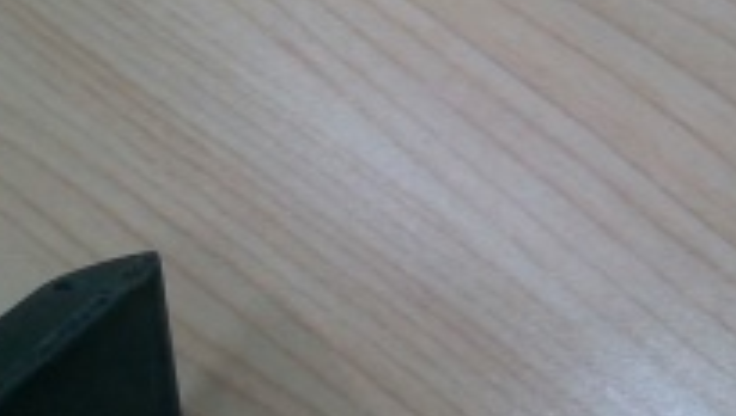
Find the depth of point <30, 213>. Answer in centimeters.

about 11.9 cm

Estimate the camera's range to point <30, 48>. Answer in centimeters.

about 13.3 cm

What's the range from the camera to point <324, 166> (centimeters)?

about 11.7 cm

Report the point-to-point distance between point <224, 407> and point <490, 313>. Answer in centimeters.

about 3.6 cm

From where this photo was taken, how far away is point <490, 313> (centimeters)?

about 10.3 cm

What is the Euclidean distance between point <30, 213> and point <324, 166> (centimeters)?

about 4.2 cm

